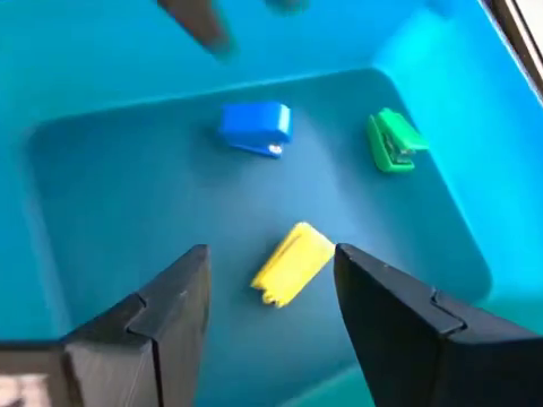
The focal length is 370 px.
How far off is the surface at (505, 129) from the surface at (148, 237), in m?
About 0.201 m, straight-line.

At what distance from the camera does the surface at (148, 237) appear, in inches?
Depth: 6.8 in.

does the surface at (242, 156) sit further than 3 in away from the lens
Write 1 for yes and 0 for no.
1

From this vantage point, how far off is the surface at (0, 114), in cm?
The depth is 15.1 cm.

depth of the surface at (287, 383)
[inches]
It's 6.8 in away.

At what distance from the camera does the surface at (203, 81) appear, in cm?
The surface at (203, 81) sits about 20.3 cm away.

